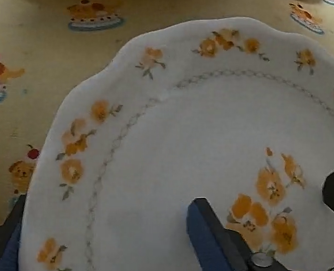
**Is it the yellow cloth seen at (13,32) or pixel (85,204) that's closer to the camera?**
pixel (85,204)

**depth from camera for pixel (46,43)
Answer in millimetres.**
163

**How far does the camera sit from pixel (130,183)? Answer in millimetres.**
123

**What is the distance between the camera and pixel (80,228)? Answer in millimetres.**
103

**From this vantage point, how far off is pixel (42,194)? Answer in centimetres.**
9

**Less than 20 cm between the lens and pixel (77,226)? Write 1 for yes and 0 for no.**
1

